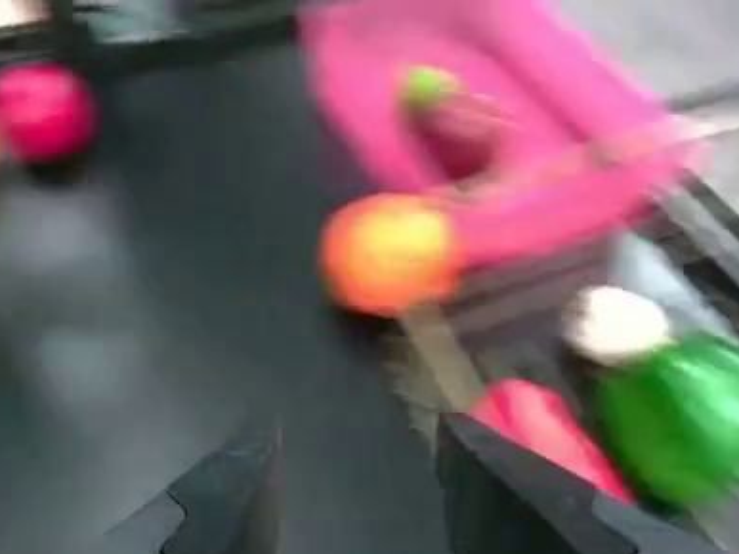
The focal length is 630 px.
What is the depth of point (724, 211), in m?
0.444
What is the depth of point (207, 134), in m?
0.506
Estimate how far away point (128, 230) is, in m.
0.443
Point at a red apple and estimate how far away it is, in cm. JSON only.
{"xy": [39, 98], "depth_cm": 44.8}
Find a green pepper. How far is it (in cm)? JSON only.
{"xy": [696, 404], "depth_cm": 28.8}
